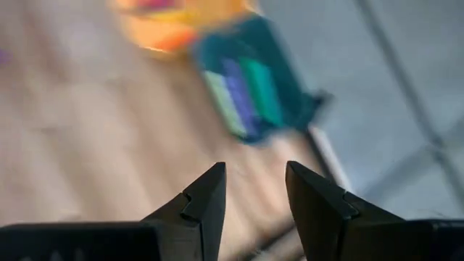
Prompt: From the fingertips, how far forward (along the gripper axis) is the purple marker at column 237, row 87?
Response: It's 0.343m.

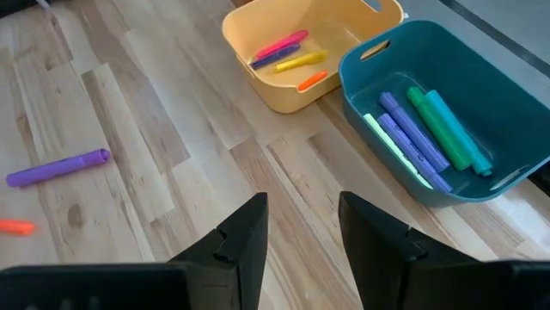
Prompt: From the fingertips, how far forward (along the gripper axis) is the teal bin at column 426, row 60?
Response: It's 0.285m.

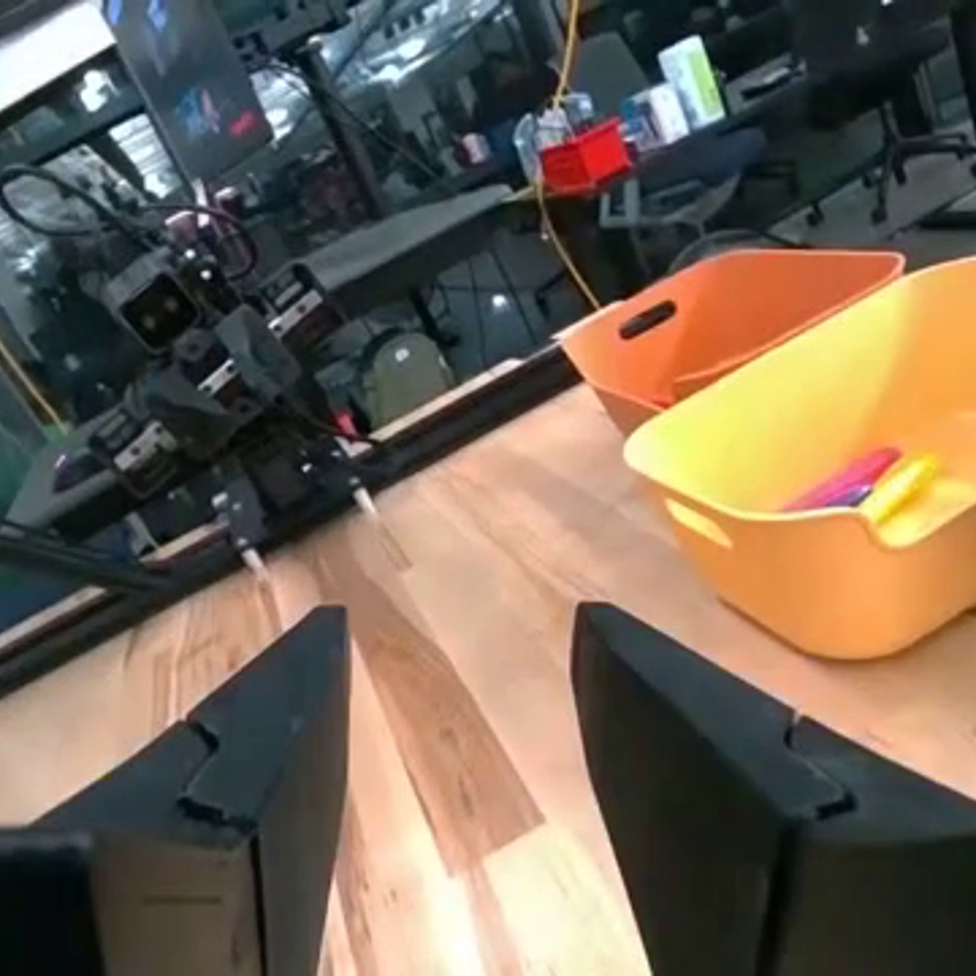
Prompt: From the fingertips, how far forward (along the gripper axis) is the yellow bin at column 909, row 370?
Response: It's 0.338m.

